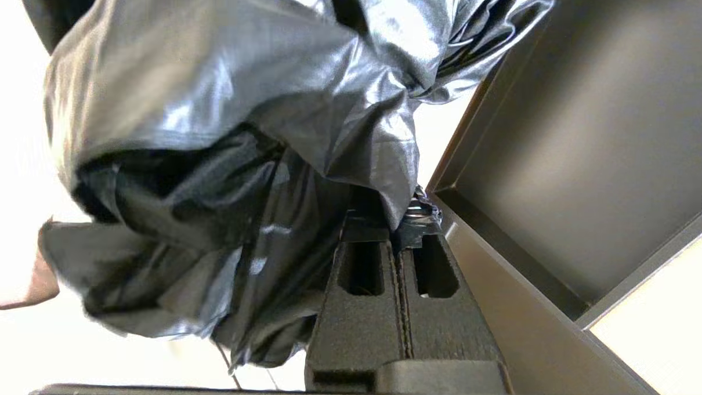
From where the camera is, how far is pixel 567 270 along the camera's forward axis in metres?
0.44

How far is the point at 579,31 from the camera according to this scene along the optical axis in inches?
14.22

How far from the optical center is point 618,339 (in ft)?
1.33

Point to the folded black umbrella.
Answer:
[221,151]

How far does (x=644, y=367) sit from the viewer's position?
0.39 meters

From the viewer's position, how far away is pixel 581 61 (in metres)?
0.37

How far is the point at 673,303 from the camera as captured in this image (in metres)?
0.36

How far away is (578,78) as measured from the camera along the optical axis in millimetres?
374

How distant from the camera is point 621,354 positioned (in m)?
0.41
